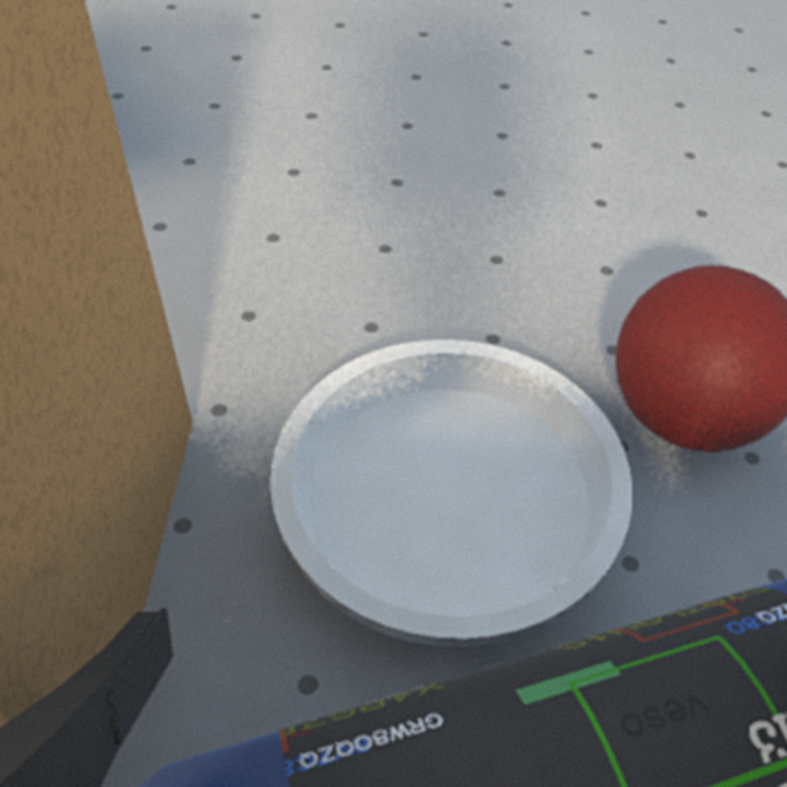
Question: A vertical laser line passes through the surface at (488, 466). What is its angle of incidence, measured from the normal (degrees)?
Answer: around 0°

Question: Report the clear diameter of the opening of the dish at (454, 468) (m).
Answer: around 0.071 metres

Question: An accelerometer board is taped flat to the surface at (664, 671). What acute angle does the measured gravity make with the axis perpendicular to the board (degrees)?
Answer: around 25°

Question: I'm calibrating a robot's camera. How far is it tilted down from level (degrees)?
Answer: around 49°

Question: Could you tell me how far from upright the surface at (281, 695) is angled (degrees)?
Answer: around 90°

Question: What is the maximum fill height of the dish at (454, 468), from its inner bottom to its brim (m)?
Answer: around 0.010 metres

